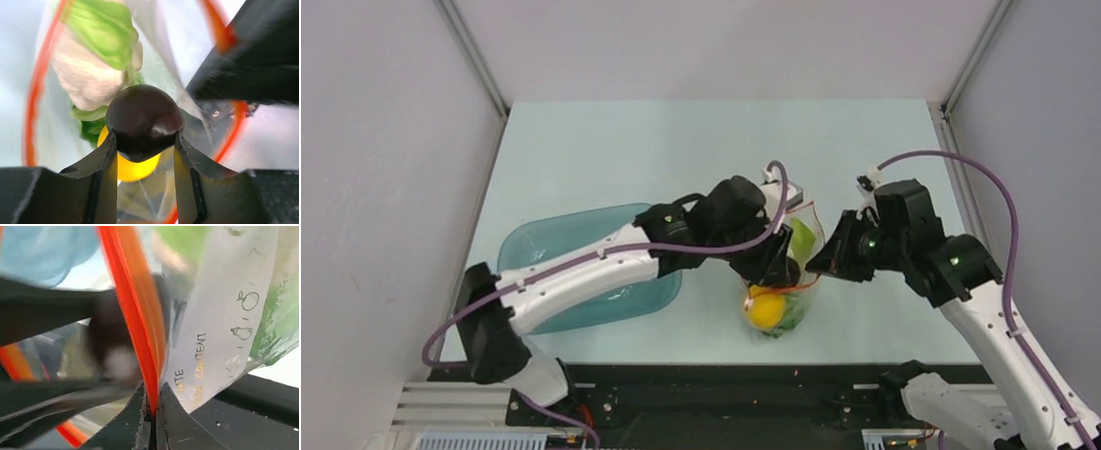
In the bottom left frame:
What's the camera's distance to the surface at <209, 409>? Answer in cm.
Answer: 41.8 centimeters
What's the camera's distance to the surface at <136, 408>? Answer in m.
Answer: 0.108 meters
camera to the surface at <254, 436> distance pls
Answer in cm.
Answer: 38.5 centimeters
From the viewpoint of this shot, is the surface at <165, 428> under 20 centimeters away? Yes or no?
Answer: yes
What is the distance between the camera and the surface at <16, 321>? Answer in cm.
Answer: 17.1 centimeters
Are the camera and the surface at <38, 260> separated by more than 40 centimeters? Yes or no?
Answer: yes
